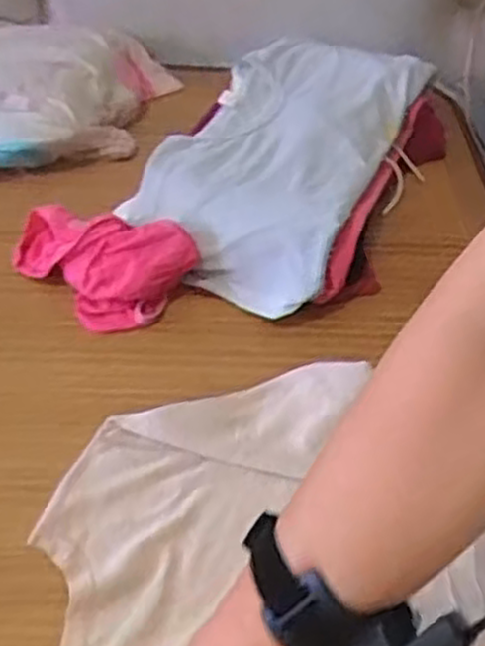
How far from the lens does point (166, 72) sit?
1.111 meters

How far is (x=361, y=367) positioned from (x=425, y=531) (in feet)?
1.205

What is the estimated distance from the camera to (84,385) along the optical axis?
2.326ft

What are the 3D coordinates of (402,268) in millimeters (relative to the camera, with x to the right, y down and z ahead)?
(176, -60, 838)

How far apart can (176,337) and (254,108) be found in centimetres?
34.7

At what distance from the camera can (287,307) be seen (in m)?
0.755

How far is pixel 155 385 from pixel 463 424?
17.67 inches

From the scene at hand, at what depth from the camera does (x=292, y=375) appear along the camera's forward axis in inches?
27.79

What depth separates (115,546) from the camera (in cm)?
59.3

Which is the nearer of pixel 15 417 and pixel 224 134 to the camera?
pixel 15 417

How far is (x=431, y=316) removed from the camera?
1.023 ft

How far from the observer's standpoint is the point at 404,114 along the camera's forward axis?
0.967m

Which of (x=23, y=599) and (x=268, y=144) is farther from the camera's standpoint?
(x=268, y=144)

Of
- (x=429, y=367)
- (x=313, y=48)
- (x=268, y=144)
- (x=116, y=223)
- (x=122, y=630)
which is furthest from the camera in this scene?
(x=313, y=48)

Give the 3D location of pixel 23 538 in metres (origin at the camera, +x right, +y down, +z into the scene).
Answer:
(-0.164, 0.161, 0.608)

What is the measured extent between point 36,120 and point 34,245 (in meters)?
0.173

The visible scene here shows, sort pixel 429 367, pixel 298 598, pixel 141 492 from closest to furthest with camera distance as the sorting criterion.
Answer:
pixel 429 367
pixel 298 598
pixel 141 492

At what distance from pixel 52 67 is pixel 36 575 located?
2.019 ft

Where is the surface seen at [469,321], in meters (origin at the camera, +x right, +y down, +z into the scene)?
(0.089, -0.001, 0.298)

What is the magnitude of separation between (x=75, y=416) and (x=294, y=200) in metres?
0.299

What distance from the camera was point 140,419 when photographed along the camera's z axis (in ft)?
2.186

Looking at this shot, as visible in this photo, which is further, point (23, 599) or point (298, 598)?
point (23, 599)

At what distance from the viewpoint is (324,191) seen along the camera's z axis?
2.588 feet
